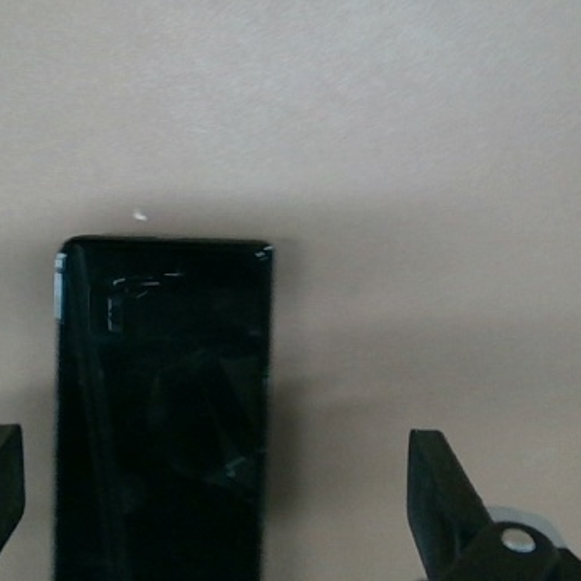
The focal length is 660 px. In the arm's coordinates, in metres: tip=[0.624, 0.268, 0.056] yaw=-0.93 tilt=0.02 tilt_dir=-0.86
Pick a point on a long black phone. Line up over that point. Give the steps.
Long black phone: pixel (164, 418)
Spot straight below the gripper: (224, 371)
Error right in the picture ≈ -0.020 m
Error up in the picture ≈ -0.015 m
Picture right, in the arm's axes = (cos(yaw), sin(yaw)) = (cos(-0.93), sin(-0.93)) = (0.598, -0.802)
Picture up, in the arm's axes = (-sin(yaw), cos(yaw)) = (0.802, 0.598)
Move = error right · picture right + error up · picture up = -0.020 · (0.598, -0.802) + (-0.015) · (0.802, 0.598) = (-0.024, 0.007) m
Target = tip + move = (0.624, 0.268) + (-0.024, 0.007) = (0.600, 0.275) m
Distance to move = √((-0.024)² + 0.007²) = 0.025 m
Lined up to begin with (within 0.02 m)? 0.025 ≥ 0.02, so no
